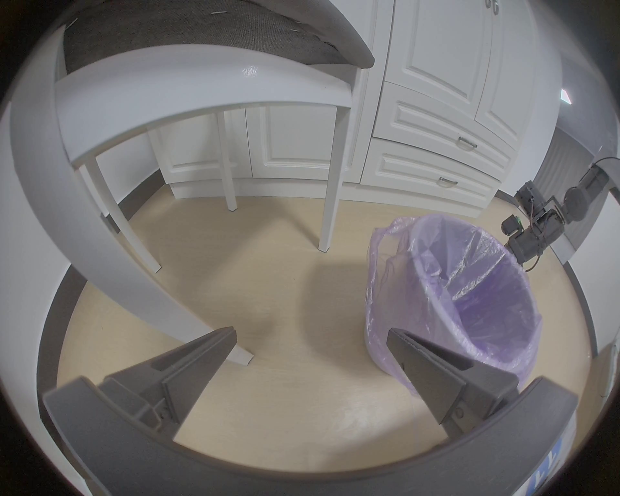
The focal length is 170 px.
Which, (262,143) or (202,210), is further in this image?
(202,210)

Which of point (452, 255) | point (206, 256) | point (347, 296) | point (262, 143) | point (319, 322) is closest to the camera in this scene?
point (452, 255)

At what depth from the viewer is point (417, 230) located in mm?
178

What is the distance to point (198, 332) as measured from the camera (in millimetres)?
124

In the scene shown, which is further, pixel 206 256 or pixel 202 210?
pixel 202 210

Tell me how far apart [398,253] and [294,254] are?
1.035 feet

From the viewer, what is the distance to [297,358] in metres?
0.281

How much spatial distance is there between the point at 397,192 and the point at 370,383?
0.668 m

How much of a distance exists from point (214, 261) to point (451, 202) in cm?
101.0

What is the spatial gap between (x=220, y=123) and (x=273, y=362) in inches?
23.14

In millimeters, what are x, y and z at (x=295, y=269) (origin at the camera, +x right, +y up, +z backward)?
(-37, -53, -420)

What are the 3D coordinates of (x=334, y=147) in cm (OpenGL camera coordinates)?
(4.4, 18.2, -27.0)

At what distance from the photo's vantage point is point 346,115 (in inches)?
8.77

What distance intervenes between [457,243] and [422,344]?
234 mm

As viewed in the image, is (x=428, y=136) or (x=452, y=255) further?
(x=428, y=136)

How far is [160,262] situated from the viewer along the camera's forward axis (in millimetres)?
395

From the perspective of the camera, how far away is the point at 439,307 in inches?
4.50

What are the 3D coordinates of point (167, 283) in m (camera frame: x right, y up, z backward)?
(-0.379, -0.092, -0.356)

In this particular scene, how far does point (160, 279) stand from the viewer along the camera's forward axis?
361mm

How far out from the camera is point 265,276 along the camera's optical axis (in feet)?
1.315

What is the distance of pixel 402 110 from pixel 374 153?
0.174 metres

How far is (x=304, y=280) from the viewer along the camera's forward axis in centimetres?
40.1

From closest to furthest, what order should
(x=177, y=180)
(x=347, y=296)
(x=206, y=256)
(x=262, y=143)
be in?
(x=347, y=296), (x=206, y=256), (x=262, y=143), (x=177, y=180)
